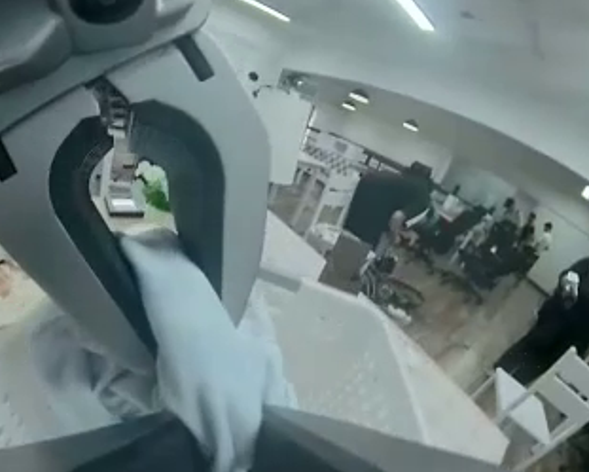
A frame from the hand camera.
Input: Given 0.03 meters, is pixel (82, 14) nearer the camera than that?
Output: no
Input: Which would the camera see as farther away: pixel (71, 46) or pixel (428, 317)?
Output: Pixel (428, 317), by depth.
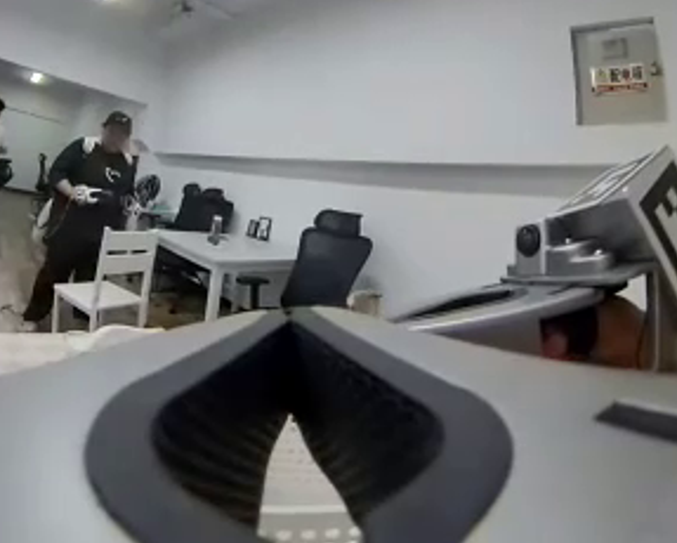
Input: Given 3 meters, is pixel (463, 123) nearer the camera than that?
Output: yes
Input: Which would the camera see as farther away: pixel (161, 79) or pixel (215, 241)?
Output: Pixel (161, 79), by depth.
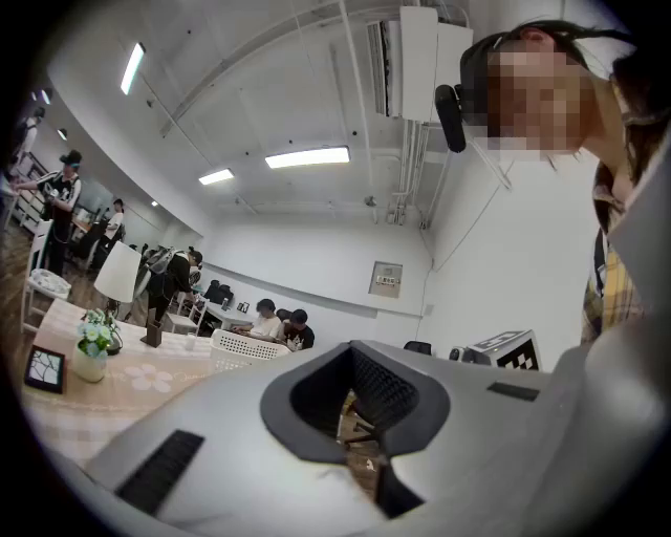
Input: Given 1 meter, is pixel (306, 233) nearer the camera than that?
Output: no
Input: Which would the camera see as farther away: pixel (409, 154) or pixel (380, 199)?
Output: Pixel (380, 199), by depth.
